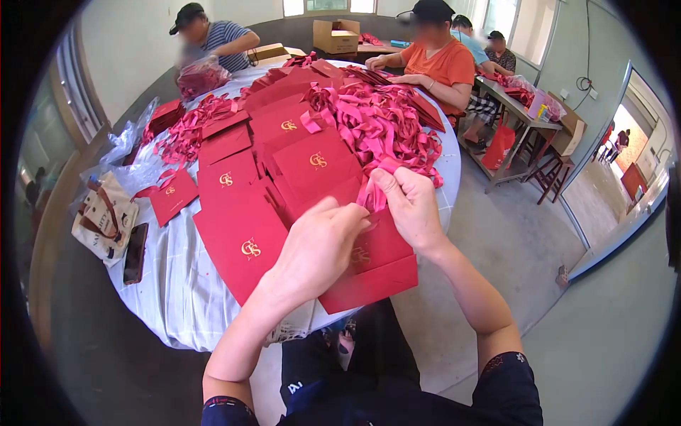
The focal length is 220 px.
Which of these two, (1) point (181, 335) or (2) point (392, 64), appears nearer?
(1) point (181, 335)

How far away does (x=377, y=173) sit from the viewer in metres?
0.24

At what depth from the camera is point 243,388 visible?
22.2 centimetres

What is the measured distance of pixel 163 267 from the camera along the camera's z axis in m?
0.32

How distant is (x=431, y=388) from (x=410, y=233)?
1113 millimetres

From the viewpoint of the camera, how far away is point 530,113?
36.50 inches

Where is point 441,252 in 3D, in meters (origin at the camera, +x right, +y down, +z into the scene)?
(0.101, 0.041, 0.225)

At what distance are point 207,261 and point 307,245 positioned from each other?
11.58 inches

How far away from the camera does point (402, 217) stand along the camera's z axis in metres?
0.23

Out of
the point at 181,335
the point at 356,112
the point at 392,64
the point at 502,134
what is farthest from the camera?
the point at 502,134

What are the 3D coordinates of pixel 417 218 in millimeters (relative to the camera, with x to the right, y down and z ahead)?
(70, 2, 221)

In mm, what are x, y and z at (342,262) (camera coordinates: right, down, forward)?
(-7, 44, 207)

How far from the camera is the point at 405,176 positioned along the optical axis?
0.23 m

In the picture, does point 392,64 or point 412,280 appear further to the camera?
point 392,64

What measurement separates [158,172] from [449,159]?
0.87 metres

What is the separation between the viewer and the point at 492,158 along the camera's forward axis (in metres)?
1.44

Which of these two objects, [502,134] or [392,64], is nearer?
[392,64]

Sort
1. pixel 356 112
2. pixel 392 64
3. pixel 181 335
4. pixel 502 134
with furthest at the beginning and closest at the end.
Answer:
pixel 502 134
pixel 392 64
pixel 356 112
pixel 181 335

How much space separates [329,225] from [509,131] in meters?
1.89

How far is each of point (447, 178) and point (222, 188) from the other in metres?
0.51

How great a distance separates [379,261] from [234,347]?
0.690ft

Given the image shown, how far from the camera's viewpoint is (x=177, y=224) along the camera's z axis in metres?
0.39

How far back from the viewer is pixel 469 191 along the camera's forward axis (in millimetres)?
1656
